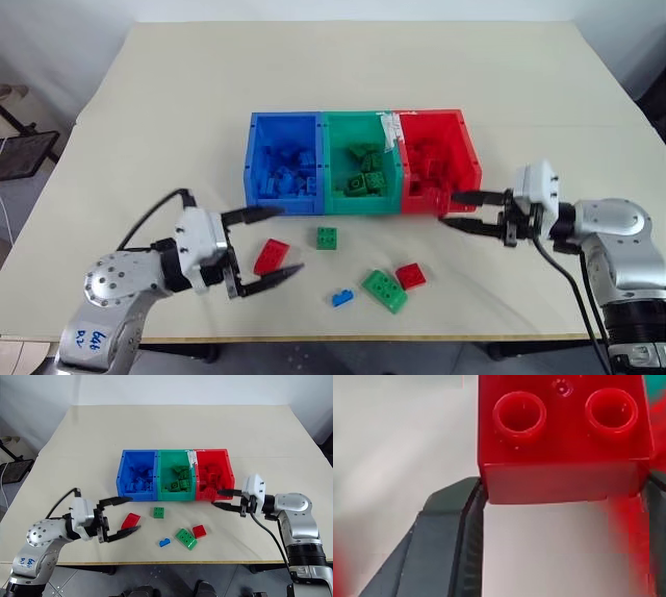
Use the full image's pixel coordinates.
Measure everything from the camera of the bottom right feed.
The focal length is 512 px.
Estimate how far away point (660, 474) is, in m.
0.096
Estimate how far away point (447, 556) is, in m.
0.070
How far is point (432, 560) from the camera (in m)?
0.070
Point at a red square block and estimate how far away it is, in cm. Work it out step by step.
Location: (563, 409)
Edges: (478, 415), (648, 408)
Size in pixels = sqrt((648 - 478)**2 + (415 - 408)**2) = 170 px
Real size ~ 3.2 cm
Depth = focal length * real size / size in pixels = 512 * 3.2 / 170 = 9.6 cm
